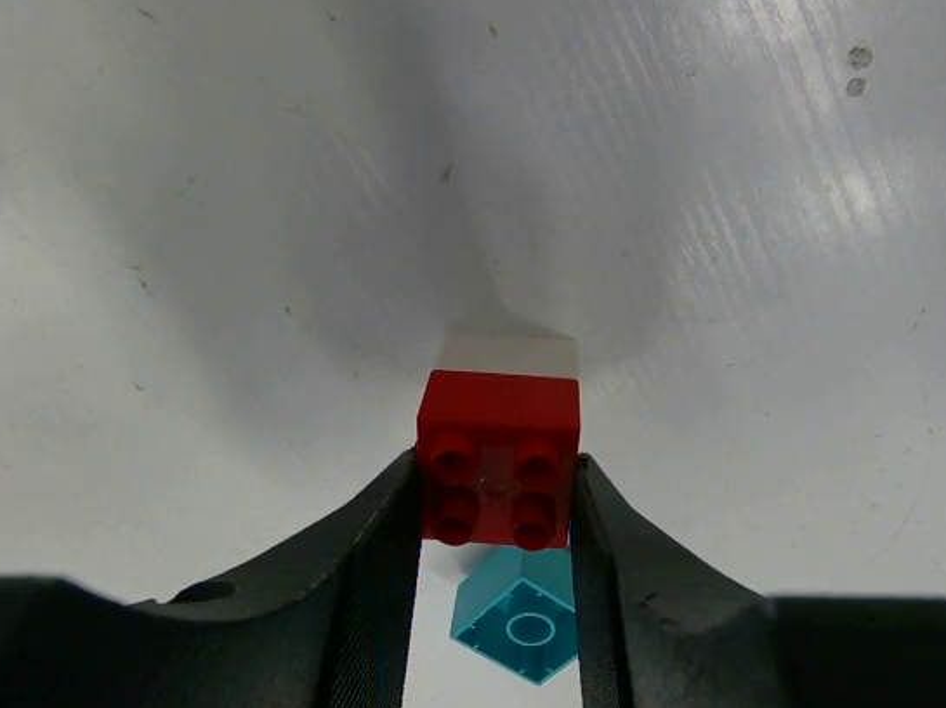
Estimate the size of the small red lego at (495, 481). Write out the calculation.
Real size ≈ 3.7 cm
Edge pixels: (492, 542), (501, 374)
Size in the image = √((501 − 492)² + (542 − 374)²) = 168 px
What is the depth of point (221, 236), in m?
0.15
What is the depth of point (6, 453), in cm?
18.6
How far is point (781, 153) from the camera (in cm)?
13.8
